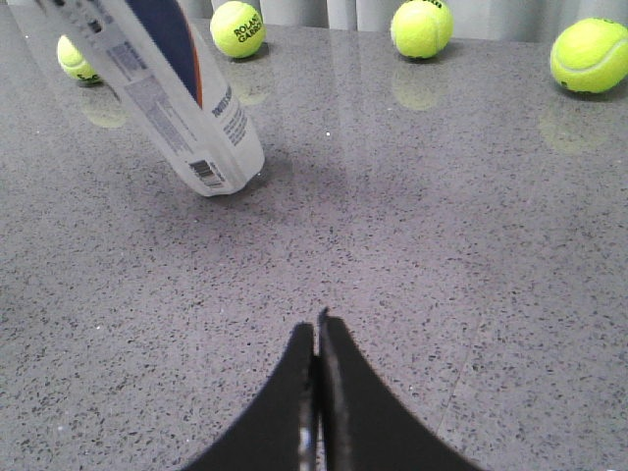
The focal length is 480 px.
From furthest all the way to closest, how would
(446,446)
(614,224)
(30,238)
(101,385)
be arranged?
(30,238)
(614,224)
(101,385)
(446,446)

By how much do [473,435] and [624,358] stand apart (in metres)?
0.093

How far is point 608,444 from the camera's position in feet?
0.728

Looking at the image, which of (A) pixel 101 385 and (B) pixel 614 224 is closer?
(A) pixel 101 385

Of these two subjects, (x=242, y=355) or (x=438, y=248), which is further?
(x=438, y=248)

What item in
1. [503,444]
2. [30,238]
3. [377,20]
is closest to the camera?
[503,444]

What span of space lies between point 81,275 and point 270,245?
0.450ft

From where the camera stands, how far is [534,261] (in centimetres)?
31.0

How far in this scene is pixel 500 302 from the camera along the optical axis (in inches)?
11.38

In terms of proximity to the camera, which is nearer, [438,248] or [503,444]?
[503,444]

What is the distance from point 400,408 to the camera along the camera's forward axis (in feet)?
0.251

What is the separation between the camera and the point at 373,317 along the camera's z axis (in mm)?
291

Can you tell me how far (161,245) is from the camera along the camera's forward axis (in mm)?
366

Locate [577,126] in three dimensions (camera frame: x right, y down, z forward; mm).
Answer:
(231, -85, 422)

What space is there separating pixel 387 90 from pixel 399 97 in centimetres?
2.2

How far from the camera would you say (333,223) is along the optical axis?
1.187ft

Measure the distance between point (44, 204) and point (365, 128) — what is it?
29.8 centimetres

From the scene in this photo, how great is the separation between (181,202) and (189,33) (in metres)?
0.143

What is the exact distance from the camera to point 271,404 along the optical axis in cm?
7.8

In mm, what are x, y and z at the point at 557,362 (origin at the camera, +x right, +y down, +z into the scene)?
(129, 73, 256)

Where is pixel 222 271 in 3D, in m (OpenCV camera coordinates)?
(-0.062, 0.033, 0.337)

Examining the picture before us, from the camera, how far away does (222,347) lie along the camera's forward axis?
288 mm

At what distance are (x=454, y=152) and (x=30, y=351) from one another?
0.347 metres
